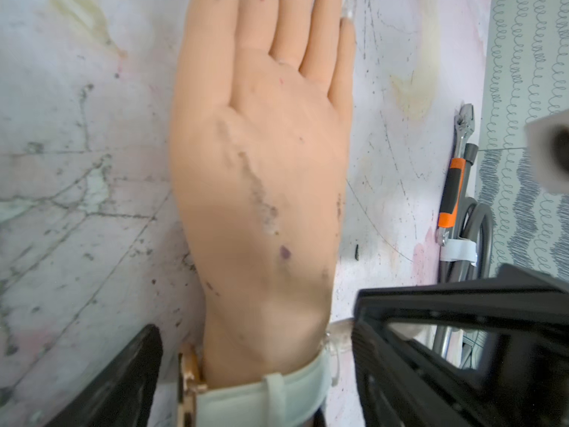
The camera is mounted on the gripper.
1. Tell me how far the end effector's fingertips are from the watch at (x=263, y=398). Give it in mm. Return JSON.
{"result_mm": 19}
